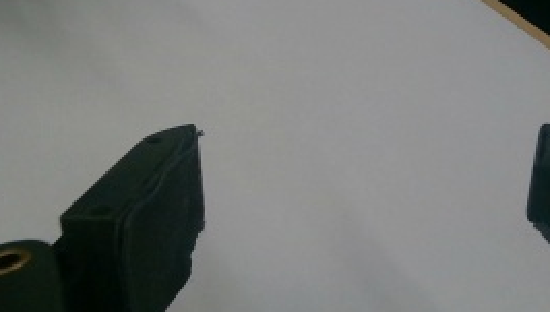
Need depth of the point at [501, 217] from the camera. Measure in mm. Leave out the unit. 231
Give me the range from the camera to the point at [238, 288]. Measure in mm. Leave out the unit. 175
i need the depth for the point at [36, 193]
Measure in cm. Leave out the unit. 18.5
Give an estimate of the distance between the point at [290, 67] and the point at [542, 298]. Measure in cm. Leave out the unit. 18.6
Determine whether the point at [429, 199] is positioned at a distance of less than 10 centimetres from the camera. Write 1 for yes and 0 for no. 0
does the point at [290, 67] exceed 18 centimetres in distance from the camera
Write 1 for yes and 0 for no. 1
